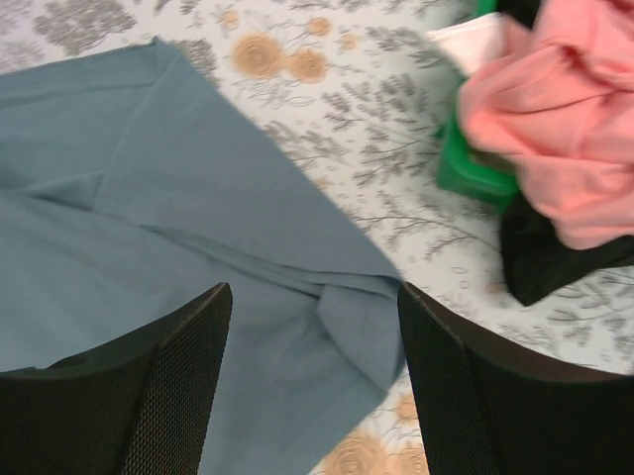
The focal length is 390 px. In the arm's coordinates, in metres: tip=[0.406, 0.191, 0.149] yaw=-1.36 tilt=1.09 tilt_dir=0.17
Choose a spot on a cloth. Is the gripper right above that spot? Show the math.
Cloth: at (146, 197)
Where the gripper would land: (303, 308)
Gap right in the image ≈ -0.115 m
Gap up in the image ≈ 0.079 m
Image right, in the arm's axes = (cos(yaw), sin(yaw)) = (cos(-1.36), sin(-1.36)) = (0.209, -0.978)
Image up, in the arm's axes = (-sin(yaw), cos(yaw)) = (0.978, 0.209)
Move = gap right × image right + gap up × image up = -0.115 × (0.209, -0.978) + 0.079 × (0.978, 0.209) = (0.053, 0.129) m
New position = tip + move = (0.406, 0.191) + (0.053, 0.129) = (0.459, 0.320) m
Distance to move = √(0.053² + 0.129²) = 0.139 m
Lined up (within 0.02 m)? 0.139 ≥ 0.02, so no
